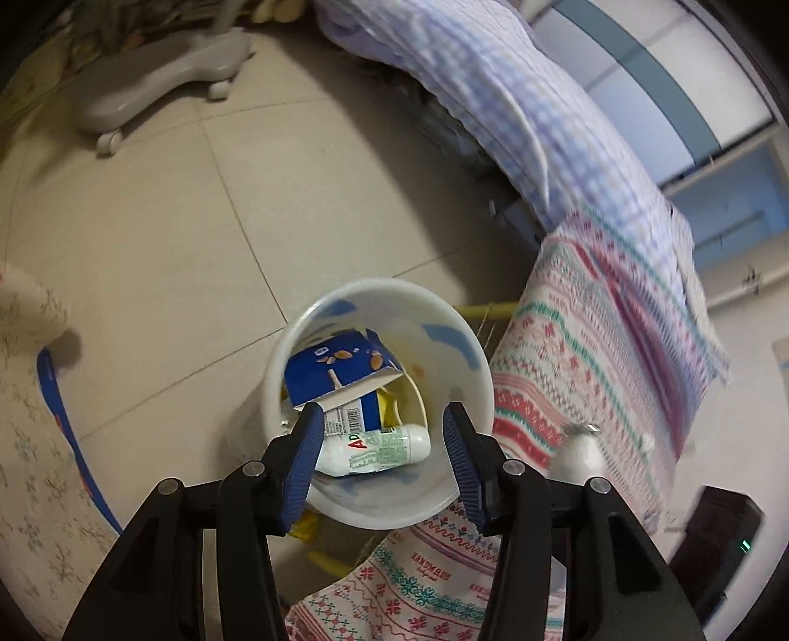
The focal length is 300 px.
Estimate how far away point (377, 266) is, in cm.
59.7
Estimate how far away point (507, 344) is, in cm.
30.7
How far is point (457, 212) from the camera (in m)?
0.746
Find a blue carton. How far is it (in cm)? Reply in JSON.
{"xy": [349, 366], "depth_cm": 26.2}
